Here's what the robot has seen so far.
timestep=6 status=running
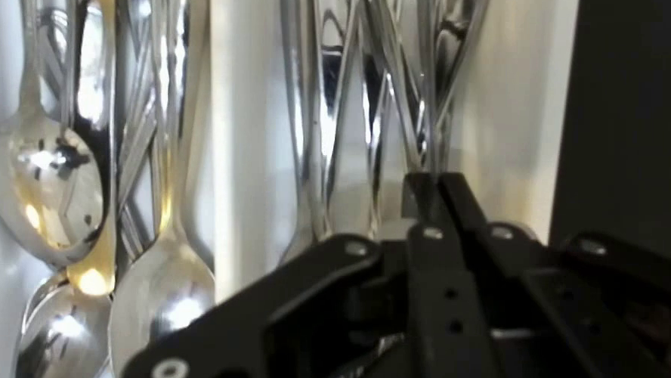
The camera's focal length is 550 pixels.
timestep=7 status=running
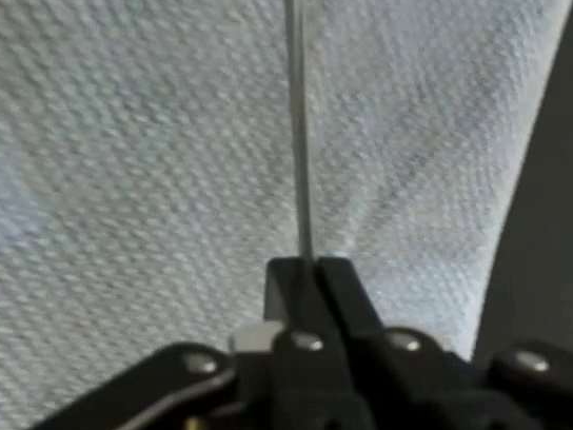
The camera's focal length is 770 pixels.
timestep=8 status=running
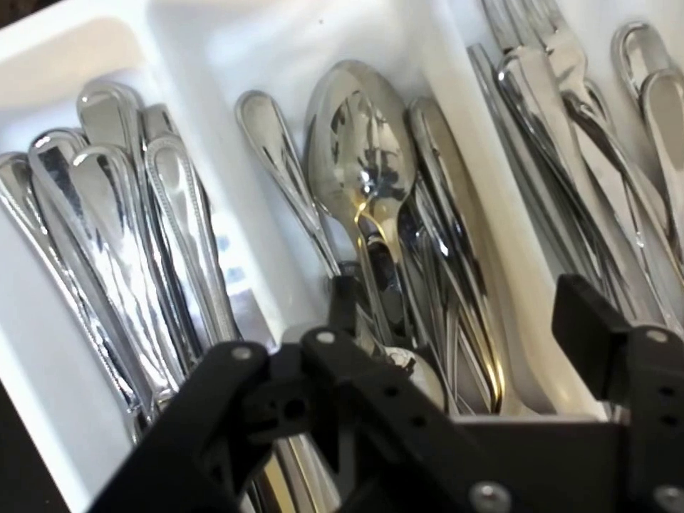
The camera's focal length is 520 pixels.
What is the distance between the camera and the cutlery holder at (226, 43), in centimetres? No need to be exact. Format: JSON {"answer_cm": 21}
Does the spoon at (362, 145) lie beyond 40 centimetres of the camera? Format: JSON {"answer": false}
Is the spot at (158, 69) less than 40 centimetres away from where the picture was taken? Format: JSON {"answer": true}
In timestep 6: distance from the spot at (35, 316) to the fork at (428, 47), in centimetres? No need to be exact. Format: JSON {"answer_cm": 17}
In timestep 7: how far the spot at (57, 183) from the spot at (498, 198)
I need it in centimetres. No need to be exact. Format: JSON {"answer_cm": 17}
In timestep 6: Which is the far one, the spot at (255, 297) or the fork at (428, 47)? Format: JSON {"answer": "fork at (428, 47)"}
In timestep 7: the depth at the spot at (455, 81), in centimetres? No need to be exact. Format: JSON {"answer_cm": 27}
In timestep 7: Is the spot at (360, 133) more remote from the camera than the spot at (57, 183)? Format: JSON {"answer": true}
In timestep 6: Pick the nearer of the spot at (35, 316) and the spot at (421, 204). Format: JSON {"answer": "spot at (421, 204)"}
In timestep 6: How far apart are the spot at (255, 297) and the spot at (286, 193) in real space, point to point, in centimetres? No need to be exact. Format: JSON {"answer_cm": 10}
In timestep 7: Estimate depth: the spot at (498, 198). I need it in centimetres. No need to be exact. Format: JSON {"answer_cm": 29}
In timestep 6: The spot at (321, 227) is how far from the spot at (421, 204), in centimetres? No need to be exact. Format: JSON {"answer_cm": 7}
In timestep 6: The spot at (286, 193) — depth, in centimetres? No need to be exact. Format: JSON {"answer_cm": 21}
